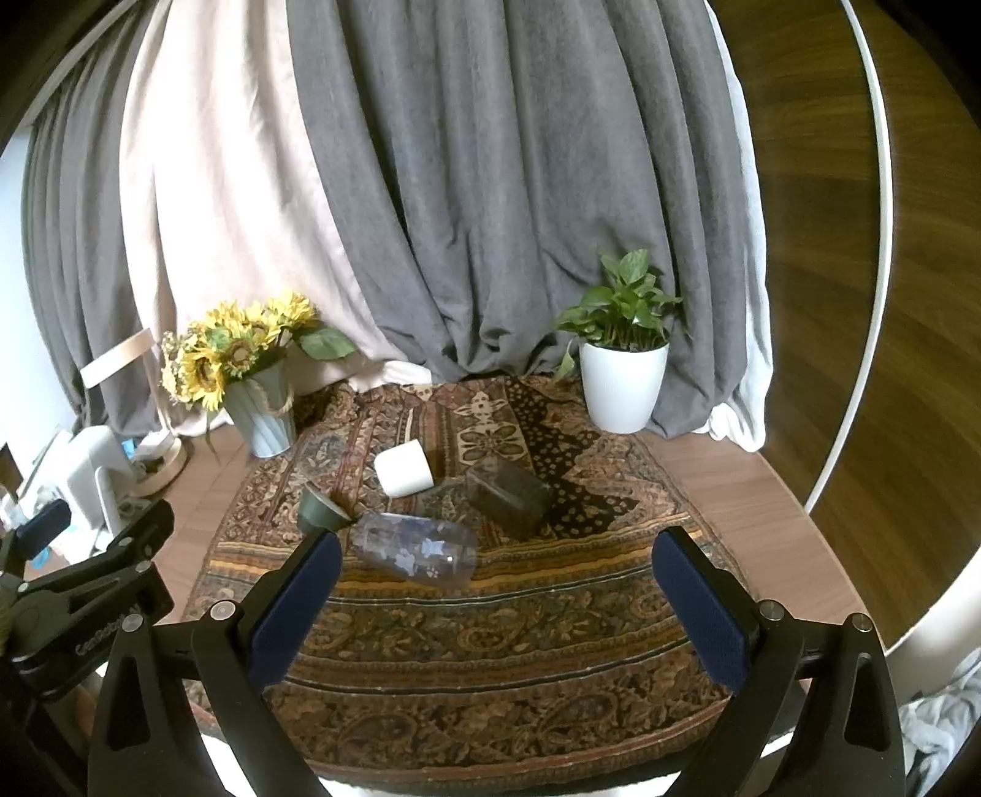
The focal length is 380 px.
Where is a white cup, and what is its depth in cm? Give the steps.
Location: (403, 469)
Opposite edges: (394, 447), (411, 494)
Span in pixels = sqrt((411 - 394)^2 + (494 - 447)^2) = 50 px
True span ≈ 6.5 cm
Distance from the camera = focal length * true span / span in pixels = 380 * 6.5 / 50 = 49.4 cm
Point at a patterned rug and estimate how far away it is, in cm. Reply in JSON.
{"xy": [491, 632], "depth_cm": 31.9}
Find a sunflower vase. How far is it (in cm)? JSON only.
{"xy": [265, 417], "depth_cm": 54.9}
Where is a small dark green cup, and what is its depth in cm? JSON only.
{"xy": [322, 509], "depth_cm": 40.4}
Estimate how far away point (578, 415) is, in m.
0.613
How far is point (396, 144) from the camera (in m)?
0.445
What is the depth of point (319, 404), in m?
0.702
